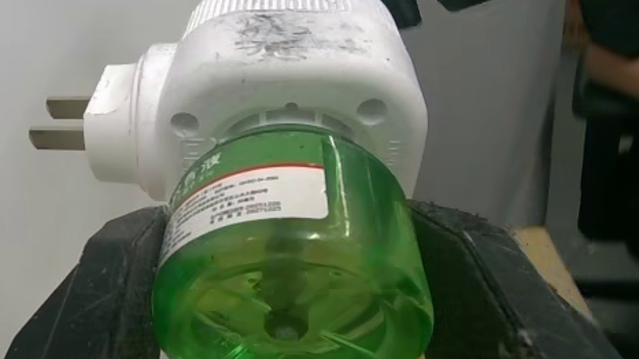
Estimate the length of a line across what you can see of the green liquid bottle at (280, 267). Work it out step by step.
True size ≈ 3.8 cm
Opposite edges: (154, 293), (415, 241)
Size in pixels = √((415 - 154)² + (293 - 241)²) = 266 px
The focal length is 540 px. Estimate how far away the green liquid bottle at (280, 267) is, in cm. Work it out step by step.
Depth = focal length · true size / size in pixels = 540 · 3.8 / 266 = 7.7 cm
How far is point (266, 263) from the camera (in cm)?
7.1
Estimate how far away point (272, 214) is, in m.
0.072
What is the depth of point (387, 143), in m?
0.097
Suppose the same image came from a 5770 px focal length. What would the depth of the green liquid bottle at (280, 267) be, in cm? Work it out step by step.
Depth = focal length · true size / size in pixels = 5770 · 3.8 / 266 = 82.4 cm
